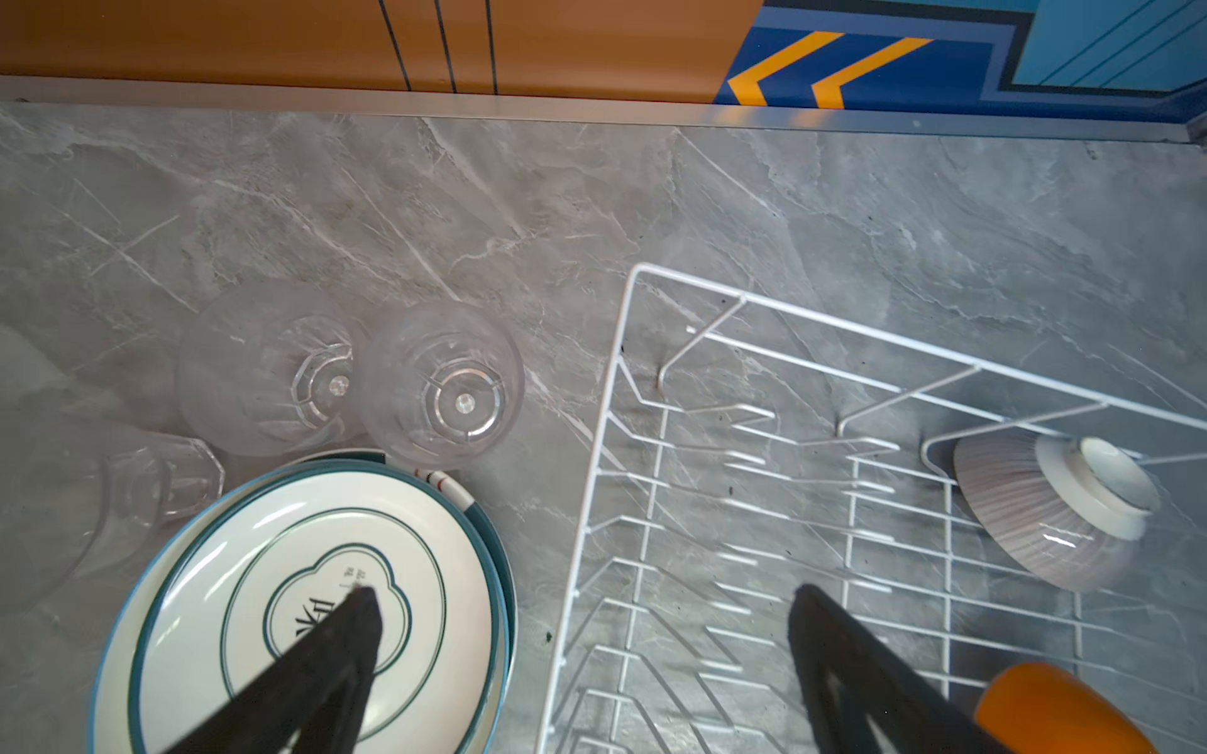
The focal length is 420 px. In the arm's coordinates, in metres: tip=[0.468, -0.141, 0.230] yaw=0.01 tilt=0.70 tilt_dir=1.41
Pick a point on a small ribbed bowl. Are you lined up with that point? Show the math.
Small ribbed bowl: at (1058, 545)
Where the gripper would land, going straight down: (543, 517)
Gap right in the picture ≈ 0.324 m
Gap up in the picture ≈ -0.017 m
Picture right, in the arm's axes = (cos(yaw), sin(yaw)) = (cos(0.01), sin(0.01)) = (1.000, 0.010)
Picture up, in the arm's axes = (-sin(yaw), cos(yaw)) = (-0.010, 1.000)
Move = gap right × picture right + gap up × picture up = 0.324 × (1.000, 0.010) + (-0.017) × (-0.010, 1.000) = (0.324, -0.014) m
Goal = tip + move = (0.468, -0.141) + (0.324, -0.014) = (0.792, -0.155) m
Distance to move = √(0.324² + (-0.014)²) = 0.324 m
Lined up (within 0.02 m)? 0.324 ≥ 0.02, so no
